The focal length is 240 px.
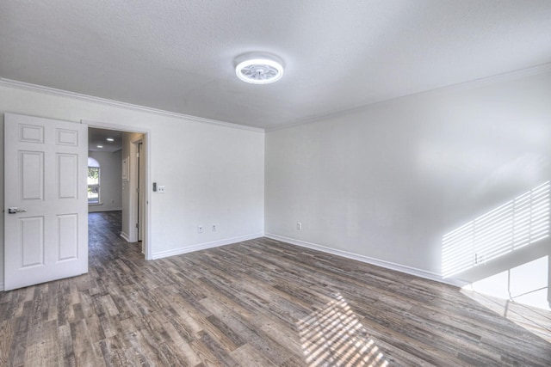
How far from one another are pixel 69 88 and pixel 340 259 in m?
4.44

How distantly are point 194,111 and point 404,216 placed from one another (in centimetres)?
359

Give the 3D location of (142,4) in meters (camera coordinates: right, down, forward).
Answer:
(-0.86, -1.16, 1.58)

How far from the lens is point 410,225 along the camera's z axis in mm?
3332

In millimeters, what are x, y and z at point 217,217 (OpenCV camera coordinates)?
(-1135, 673, 4766)

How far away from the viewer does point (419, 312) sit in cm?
237

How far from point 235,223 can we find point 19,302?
315 centimetres

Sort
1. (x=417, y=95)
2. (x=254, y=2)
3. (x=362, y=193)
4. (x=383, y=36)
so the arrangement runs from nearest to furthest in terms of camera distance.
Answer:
(x=254, y=2) < (x=383, y=36) < (x=417, y=95) < (x=362, y=193)

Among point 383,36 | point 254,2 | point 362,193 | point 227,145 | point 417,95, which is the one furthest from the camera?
point 227,145

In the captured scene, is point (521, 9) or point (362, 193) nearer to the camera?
point (521, 9)

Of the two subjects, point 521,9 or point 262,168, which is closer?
point 521,9

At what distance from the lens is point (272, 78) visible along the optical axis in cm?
248

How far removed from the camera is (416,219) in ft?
10.8

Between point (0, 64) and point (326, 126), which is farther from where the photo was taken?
point (326, 126)

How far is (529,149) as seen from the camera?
253cm

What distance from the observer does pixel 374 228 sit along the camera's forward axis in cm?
370

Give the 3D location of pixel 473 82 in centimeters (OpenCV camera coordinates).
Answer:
(227, -117, 280)

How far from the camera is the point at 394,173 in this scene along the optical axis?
348cm

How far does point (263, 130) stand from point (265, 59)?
10.7ft

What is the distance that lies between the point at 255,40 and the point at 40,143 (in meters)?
2.95

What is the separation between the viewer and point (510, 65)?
2422 mm

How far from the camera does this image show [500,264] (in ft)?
8.84

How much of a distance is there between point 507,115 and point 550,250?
1.44 m
